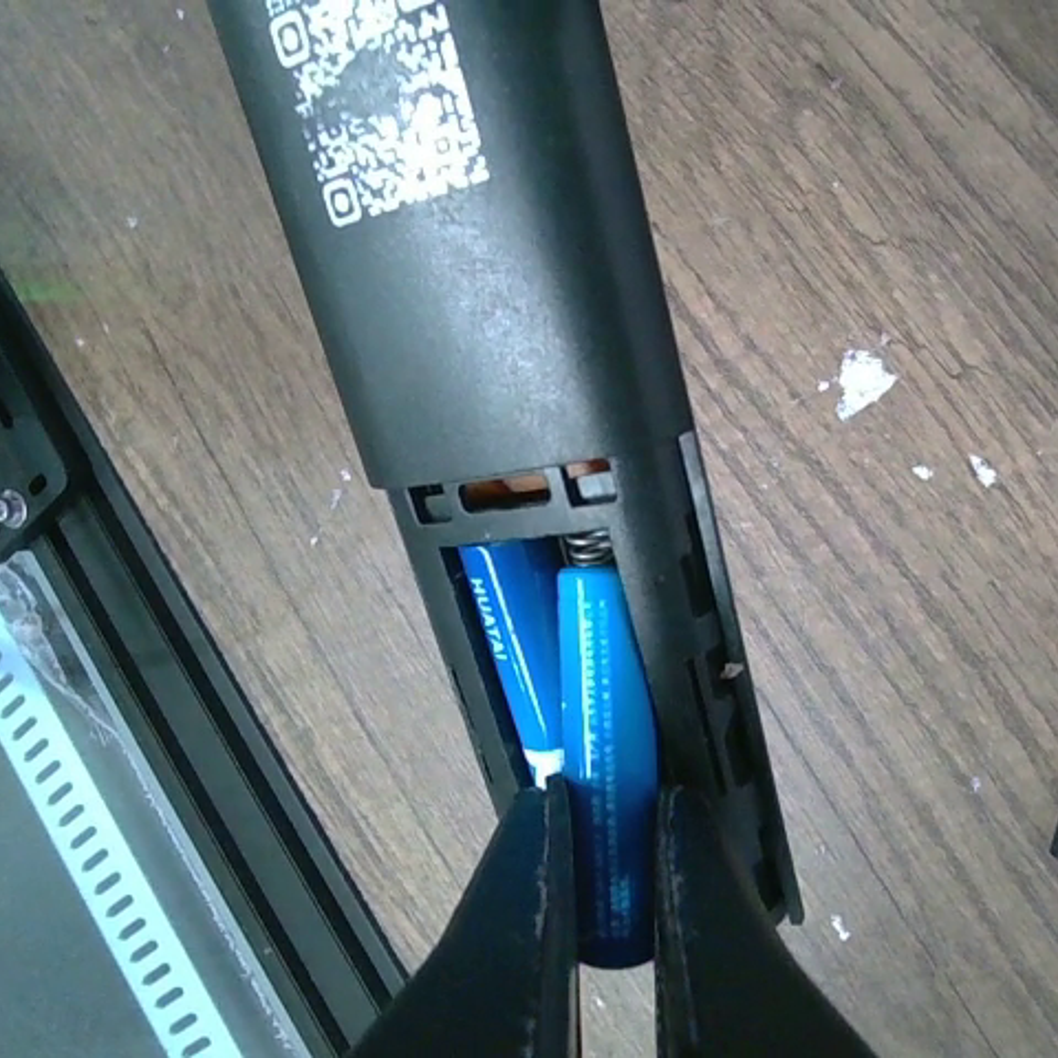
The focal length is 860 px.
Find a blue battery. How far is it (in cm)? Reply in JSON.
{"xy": [607, 721], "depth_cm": 9.1}
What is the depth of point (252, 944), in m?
0.343
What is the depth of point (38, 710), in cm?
37.0
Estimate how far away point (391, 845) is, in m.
0.321
